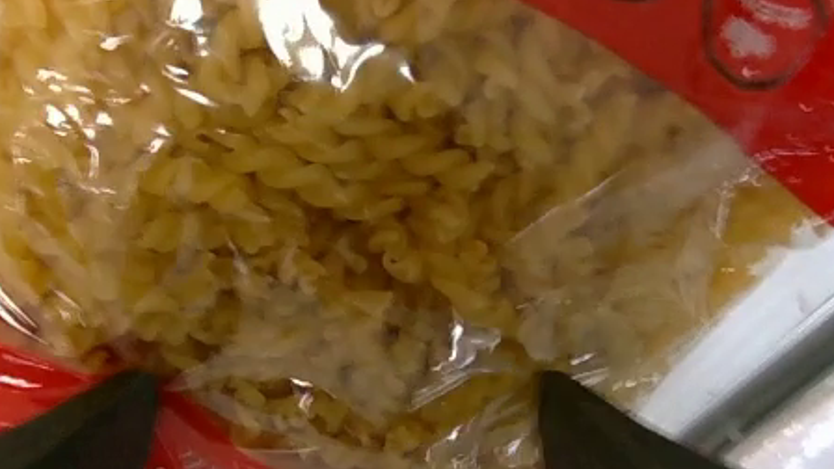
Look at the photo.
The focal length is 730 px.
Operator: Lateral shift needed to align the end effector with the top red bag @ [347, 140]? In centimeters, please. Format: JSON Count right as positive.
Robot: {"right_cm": 0.2}
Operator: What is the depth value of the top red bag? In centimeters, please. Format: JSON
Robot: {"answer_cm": 11.0}
